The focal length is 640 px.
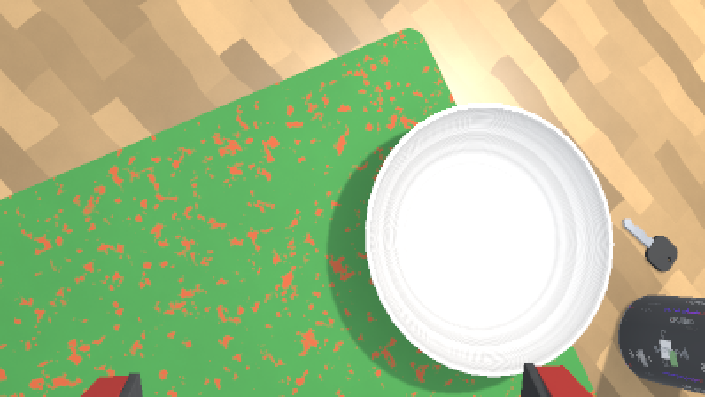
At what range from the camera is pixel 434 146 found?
1.480 ft

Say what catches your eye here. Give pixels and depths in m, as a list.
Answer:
- key (656, 247): 0.510 m
- bowl (489, 240): 0.470 m

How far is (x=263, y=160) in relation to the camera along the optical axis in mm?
434

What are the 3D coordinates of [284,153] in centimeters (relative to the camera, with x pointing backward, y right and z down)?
(-43.9, -4.7, -3.1)

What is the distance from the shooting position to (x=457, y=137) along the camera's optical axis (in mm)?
456

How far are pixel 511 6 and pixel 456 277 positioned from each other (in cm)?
21.8

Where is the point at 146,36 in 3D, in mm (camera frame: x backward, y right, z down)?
(-422, -138, -108)

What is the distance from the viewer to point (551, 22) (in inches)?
20.02

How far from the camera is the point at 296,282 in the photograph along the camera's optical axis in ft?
1.419

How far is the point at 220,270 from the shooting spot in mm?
420

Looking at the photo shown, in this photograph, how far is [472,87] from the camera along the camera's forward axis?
1.586 feet

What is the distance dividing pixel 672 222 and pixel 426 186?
21.7cm

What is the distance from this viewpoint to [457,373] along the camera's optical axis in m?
0.457
